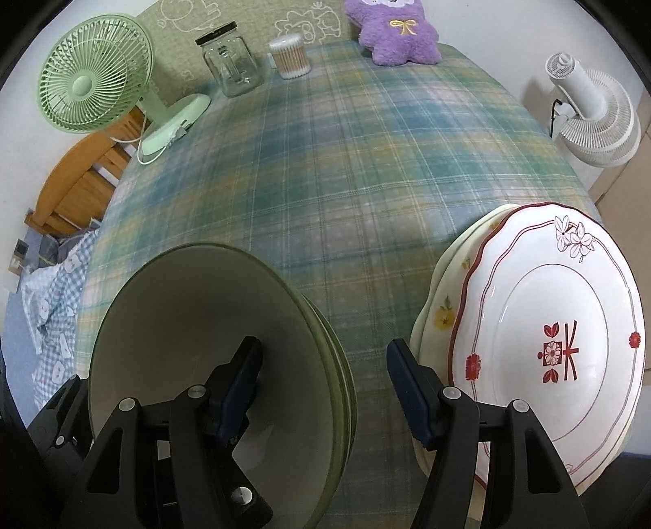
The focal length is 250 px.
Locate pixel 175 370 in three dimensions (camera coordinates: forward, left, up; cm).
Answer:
(12.0, 8.6, -5.3)

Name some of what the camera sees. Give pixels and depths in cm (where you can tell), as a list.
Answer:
- cream flowered plate (439, 317): 11.0 cm
- white floor fan (590, 110)

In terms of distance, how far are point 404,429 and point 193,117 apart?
0.507 meters

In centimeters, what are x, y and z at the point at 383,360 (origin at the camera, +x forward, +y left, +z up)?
(14.9, -3.8, -5.1)

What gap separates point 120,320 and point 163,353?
0.105 feet

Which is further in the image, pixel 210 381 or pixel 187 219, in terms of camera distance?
pixel 187 219

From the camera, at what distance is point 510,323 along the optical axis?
11.0 centimetres

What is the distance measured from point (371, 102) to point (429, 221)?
7.17 inches

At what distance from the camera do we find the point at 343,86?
0.268 meters

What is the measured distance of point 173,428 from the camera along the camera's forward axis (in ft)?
0.176

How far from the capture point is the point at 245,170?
9.40 inches

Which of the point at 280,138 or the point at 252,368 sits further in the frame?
the point at 280,138

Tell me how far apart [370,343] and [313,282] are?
0.058 meters

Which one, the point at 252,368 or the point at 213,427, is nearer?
the point at 213,427

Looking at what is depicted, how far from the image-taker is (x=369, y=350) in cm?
15.3

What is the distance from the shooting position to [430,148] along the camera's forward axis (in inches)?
7.80

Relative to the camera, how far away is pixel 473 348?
0.093 meters

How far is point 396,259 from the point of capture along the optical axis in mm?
170
